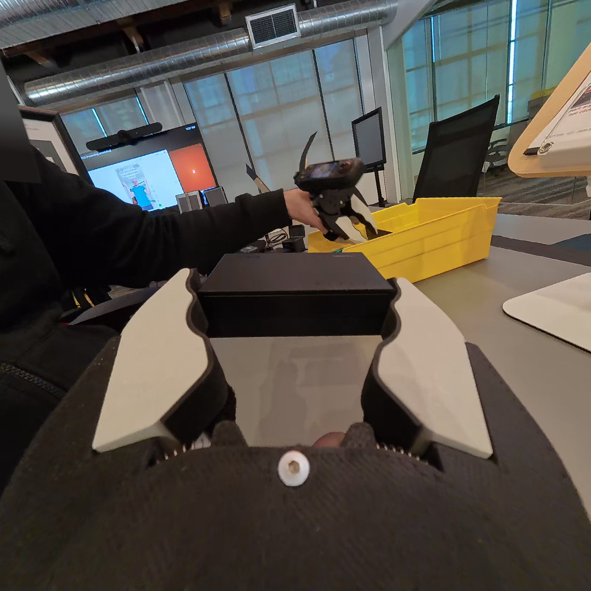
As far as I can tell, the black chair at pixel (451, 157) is 1.170 m from the camera.
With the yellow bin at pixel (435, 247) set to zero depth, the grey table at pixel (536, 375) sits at -0.193 m.
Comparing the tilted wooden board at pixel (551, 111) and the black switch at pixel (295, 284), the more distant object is the tilted wooden board.
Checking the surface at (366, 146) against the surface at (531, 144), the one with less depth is the surface at (531, 144).
